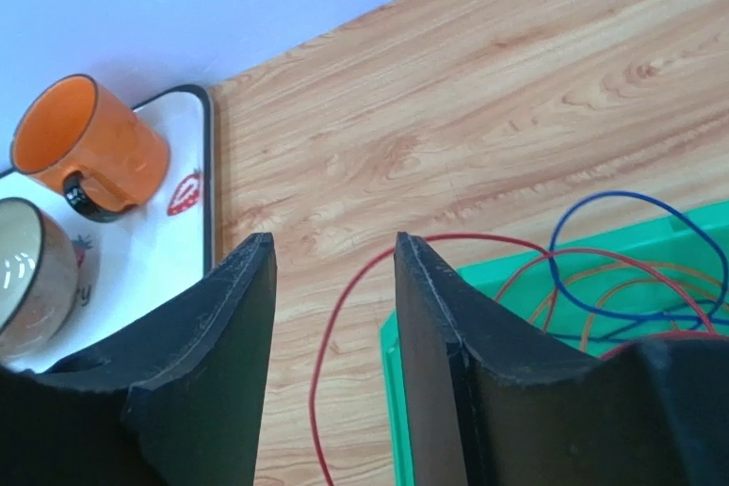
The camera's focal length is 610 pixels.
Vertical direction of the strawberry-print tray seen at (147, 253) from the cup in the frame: down
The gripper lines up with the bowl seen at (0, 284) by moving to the left.
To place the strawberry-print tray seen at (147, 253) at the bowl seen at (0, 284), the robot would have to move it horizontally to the left in the image.
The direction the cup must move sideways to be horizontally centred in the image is right.
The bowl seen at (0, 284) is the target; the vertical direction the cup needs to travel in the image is down.
